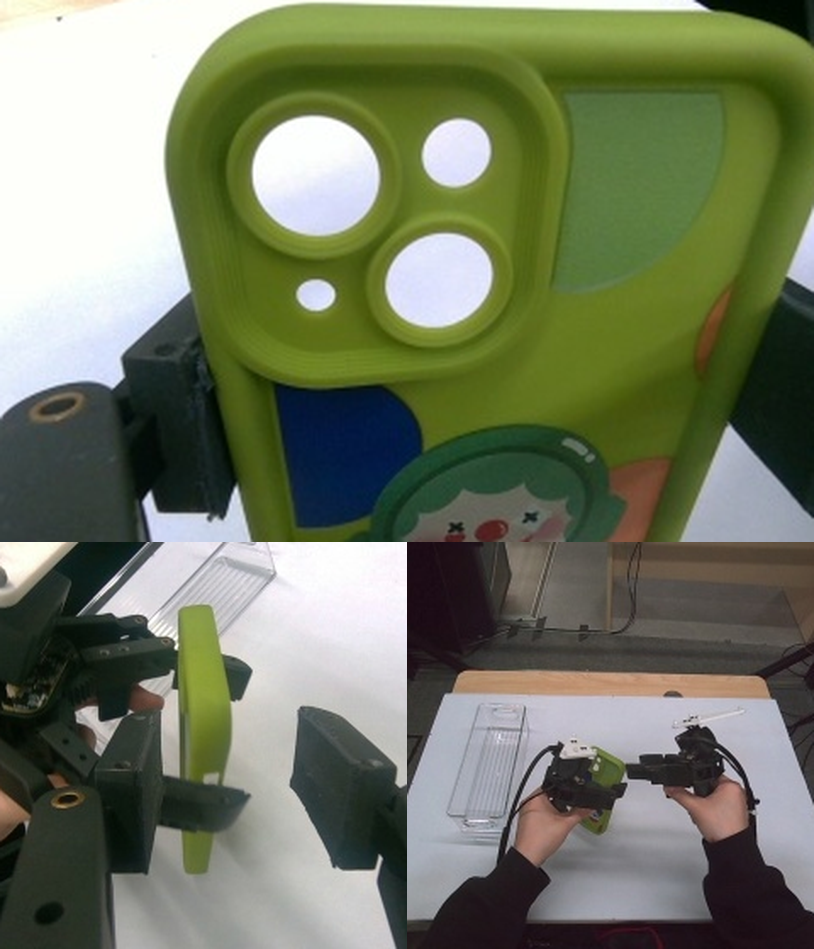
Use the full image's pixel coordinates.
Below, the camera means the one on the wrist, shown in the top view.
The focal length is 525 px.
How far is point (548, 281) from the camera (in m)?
0.063
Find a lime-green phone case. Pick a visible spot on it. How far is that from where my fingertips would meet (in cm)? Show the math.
Where the fingertips would meet: pixel (478, 284), depth ≈ 11.2 cm
Lime-green phone case: pixel (593, 347), depth ≈ 6.9 cm
Forward = object depth - fingertip depth = 6.9 - 11.2 = -4.3 cm
Right of the fingertips ≈ 1.2 cm
Down from the fingertips ≈ 0.8 cm
Distance = √(forward² + right² + down²) = √((-4.3)² + 1.2² + 0.8²) = 4.5 cm
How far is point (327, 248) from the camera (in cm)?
6.0
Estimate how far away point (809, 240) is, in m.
0.284
